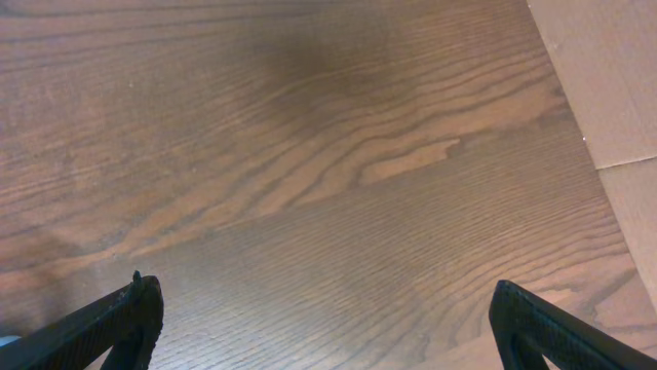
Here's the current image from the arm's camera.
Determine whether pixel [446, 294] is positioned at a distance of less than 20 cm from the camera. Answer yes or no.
no

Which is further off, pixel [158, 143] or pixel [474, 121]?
pixel [474, 121]

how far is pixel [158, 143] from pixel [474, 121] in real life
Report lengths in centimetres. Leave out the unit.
32.9

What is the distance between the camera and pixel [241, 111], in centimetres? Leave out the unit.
32.8

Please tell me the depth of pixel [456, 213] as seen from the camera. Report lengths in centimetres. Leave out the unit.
34.8

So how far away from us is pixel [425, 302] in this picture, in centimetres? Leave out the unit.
32.9

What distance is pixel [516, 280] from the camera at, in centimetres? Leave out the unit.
34.8

